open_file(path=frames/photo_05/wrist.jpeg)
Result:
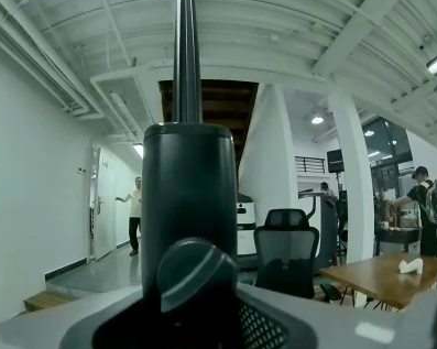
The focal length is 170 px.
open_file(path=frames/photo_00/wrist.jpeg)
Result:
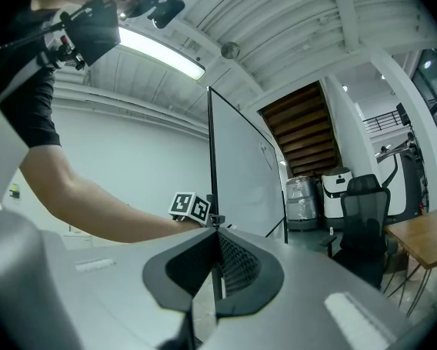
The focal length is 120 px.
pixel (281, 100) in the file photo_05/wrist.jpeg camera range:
6 feet
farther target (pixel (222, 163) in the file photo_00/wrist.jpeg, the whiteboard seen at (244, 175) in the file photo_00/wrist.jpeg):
The whiteboard seen at (244, 175) in the file photo_00/wrist.jpeg
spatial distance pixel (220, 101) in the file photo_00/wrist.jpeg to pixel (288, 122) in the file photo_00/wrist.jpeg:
7 feet
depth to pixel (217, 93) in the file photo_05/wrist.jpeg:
7 feet
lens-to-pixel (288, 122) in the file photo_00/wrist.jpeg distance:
7 feet
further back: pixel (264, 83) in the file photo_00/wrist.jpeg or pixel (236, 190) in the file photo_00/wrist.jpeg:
Pixel (264, 83) in the file photo_00/wrist.jpeg
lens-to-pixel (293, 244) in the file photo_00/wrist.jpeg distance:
5 feet
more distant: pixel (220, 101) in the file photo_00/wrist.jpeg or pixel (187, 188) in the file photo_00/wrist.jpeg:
Pixel (187, 188) in the file photo_00/wrist.jpeg
